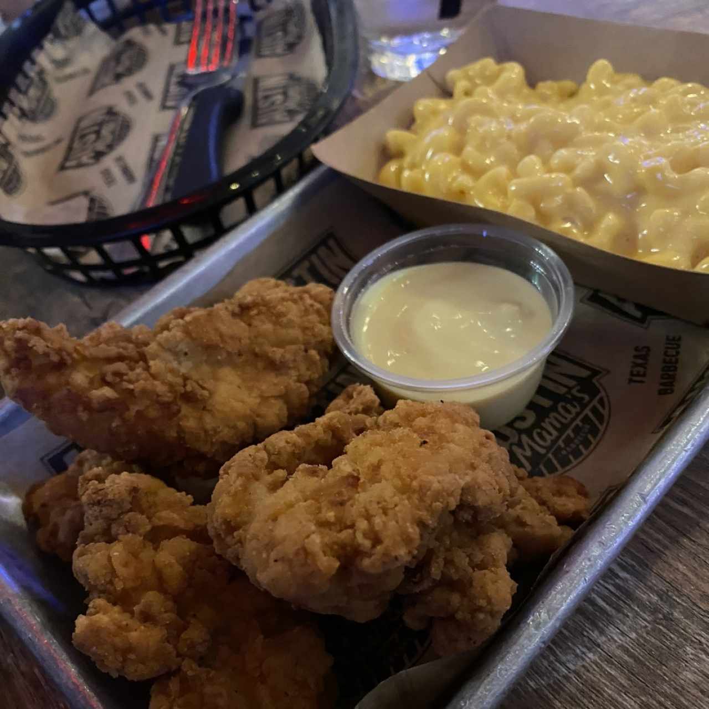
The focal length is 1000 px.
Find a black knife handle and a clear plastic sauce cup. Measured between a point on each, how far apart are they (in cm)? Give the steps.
Black knife handle: pixel (206, 137), depth ≈ 41.1 cm
Clear plastic sauce cup: pixel (468, 247), depth ≈ 34.2 cm
Offset in the image plane ≈ 11.3 cm
Depth offset = 41.1 - 34.2 = 6.9 cm
Distance = √(offset in the image plane² + depth offset²) = √(11.3² + 6.9²) = 13.2 cm
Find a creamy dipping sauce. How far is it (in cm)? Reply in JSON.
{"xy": [455, 334], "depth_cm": 31.4}
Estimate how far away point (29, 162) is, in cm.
42.2
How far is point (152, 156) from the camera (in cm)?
42.8
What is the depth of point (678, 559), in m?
0.28
